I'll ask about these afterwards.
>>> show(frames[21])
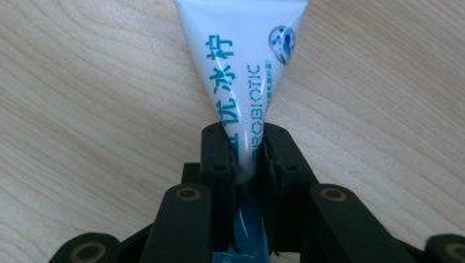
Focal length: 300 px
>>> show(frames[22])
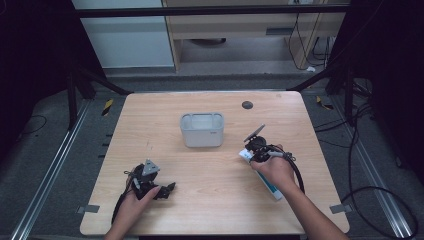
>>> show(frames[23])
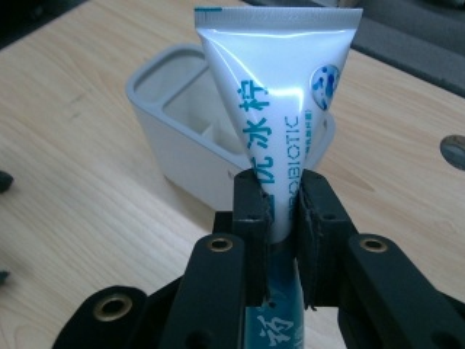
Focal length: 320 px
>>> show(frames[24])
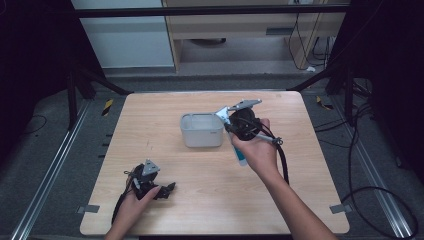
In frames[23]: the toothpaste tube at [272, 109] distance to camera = 8 centimetres
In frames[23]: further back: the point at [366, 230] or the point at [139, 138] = the point at [139, 138]
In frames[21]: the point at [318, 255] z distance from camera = 7 centimetres
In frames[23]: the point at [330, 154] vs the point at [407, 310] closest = the point at [407, 310]
